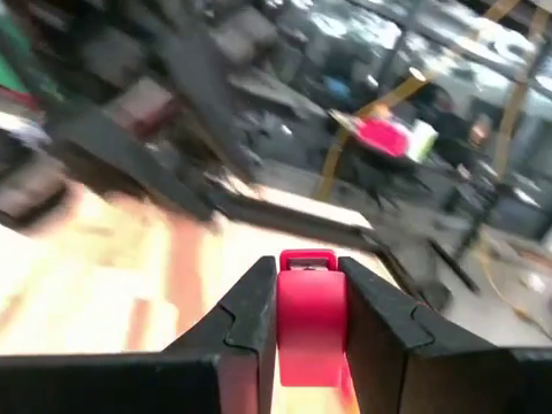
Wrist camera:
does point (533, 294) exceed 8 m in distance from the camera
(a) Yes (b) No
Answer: (b) No
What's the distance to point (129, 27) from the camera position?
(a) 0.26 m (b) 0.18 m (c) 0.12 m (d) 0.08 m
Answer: (b) 0.18 m
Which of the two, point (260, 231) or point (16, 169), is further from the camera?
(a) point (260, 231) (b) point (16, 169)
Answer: (a) point (260, 231)
